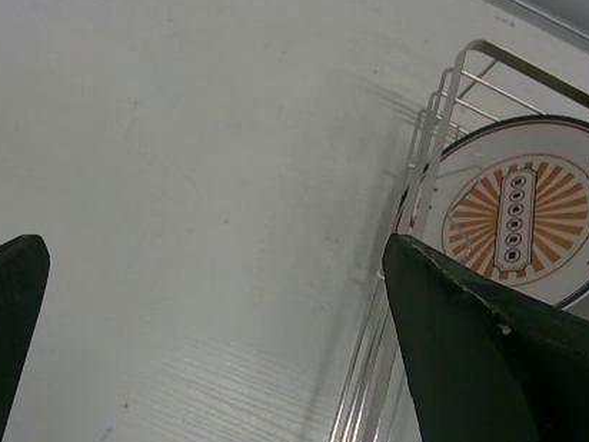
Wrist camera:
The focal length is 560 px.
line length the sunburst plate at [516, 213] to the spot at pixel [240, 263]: 203 mm
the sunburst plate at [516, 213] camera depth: 414 mm
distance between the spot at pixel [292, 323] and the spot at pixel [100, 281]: 146 mm
